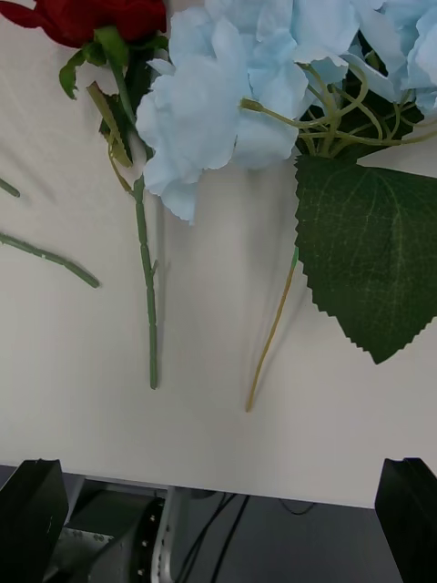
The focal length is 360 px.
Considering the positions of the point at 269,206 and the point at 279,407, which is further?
the point at 279,407

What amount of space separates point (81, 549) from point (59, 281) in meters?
0.419

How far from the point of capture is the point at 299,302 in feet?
0.816

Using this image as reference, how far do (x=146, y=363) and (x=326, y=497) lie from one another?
0.191m

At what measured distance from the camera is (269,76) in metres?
0.148

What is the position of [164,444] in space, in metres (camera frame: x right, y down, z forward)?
(-0.046, 0.141, 0.330)

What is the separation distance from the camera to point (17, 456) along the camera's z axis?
1.305 feet

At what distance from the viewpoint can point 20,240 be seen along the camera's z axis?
294mm

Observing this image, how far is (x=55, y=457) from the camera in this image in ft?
1.248

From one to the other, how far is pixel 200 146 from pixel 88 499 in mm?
630

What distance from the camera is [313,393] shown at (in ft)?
0.889

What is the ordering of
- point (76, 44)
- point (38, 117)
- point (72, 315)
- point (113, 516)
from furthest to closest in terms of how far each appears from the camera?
point (113, 516), point (72, 315), point (38, 117), point (76, 44)

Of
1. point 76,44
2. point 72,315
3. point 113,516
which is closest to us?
point 76,44

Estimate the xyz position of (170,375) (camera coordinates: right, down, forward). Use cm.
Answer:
(-3.6, 7.0, 30.0)

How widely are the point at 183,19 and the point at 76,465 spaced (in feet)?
1.295

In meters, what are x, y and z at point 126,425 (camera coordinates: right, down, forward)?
(-0.082, 0.125, 0.335)

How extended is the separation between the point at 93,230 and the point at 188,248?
7.7cm

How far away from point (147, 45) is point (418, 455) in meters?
0.328

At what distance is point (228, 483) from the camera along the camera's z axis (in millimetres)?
325

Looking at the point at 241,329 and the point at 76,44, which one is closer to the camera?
the point at 76,44

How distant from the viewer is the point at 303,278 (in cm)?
24.3

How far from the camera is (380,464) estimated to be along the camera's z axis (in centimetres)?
27.7

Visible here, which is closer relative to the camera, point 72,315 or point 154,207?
point 154,207
